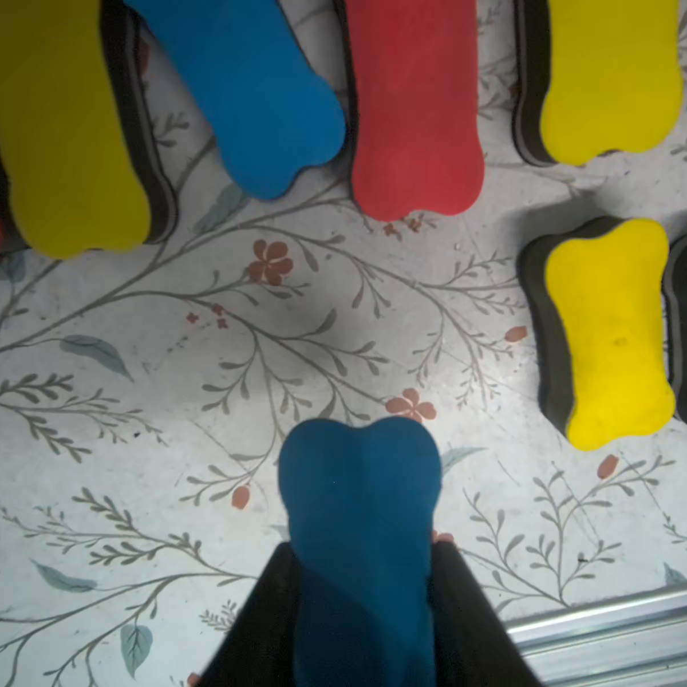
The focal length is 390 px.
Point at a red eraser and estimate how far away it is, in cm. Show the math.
Pixel: (413, 41)
Edge pixels: (354, 111), (477, 106)
Apparent size = √((477 − 354)² + (111 − 106)²) = 123 px
Real size ≈ 3.3 cm
Depth = focal length × real size / apparent size = 390 × 3.3 / 123 = 10.5 cm
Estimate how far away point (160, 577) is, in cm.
17.1
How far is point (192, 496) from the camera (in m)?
0.159
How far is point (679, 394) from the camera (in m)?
0.147
